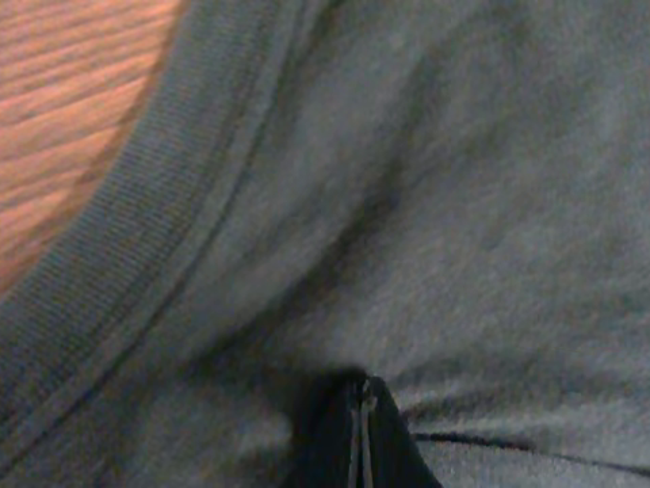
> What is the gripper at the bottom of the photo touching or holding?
It is touching or pinching a piece of dark grey fabric.
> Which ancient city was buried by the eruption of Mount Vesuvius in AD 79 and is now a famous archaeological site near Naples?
Pompeii
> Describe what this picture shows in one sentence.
A close-up of a dark grey garment with a ribbed band lying on a reddish-brown wood-grained surface, with the dark tip of a gripper pressed against the fabric.
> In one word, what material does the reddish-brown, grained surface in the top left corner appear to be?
Wood
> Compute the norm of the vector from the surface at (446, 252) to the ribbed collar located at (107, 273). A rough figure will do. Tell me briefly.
Looks like 8 centimeters.
